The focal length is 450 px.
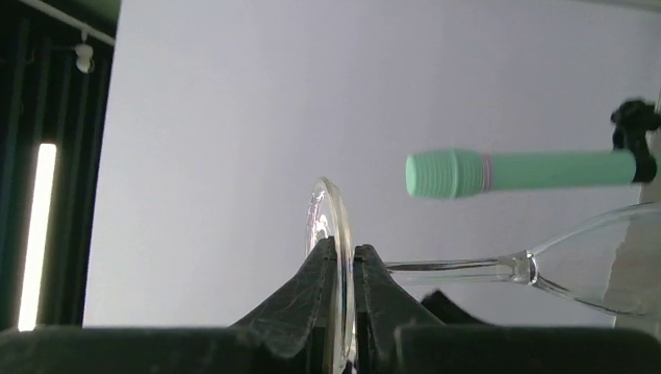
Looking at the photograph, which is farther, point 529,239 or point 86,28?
point 86,28

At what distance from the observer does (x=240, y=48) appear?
80.6 cm

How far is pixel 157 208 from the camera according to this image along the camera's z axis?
2.739ft

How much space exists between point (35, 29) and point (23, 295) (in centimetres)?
120.7

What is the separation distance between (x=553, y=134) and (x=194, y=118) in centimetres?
63.9

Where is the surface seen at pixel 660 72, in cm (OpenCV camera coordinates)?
(53.3, -18.5, 69.3)

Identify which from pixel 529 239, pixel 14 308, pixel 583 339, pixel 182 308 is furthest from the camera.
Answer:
pixel 14 308

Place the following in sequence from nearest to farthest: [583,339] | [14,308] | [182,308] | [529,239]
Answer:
[583,339] < [529,239] < [182,308] < [14,308]

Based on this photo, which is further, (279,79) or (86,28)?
(86,28)

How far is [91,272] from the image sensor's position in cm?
85.1

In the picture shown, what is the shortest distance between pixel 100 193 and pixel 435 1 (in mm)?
692

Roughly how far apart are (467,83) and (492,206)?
22.2 cm

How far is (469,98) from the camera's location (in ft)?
2.56

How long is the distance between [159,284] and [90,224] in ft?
6.33

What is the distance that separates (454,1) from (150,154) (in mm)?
604

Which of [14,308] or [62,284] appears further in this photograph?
[62,284]

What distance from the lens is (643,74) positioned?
2.470 feet

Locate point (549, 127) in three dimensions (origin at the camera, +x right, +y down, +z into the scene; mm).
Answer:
(386, -105, 772)

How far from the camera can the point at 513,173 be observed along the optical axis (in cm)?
37.7

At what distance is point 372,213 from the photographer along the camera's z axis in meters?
0.81

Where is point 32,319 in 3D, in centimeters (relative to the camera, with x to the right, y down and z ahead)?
(-141.9, 63.2, 220.4)

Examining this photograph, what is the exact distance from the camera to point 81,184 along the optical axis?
8.004 feet

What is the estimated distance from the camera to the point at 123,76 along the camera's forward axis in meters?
0.83
